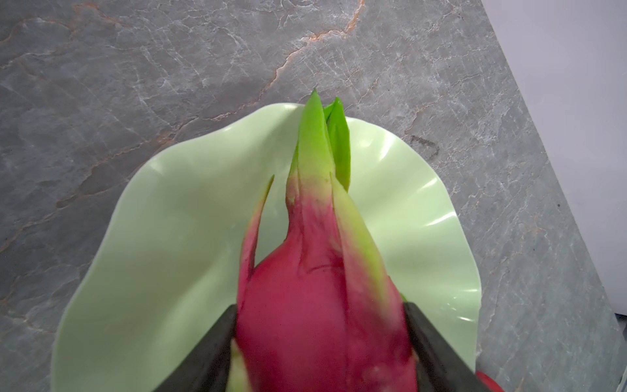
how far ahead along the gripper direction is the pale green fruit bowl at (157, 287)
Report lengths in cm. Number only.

1.8

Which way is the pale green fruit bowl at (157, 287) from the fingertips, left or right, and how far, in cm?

left 7.8

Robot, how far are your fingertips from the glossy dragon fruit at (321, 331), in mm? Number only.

28

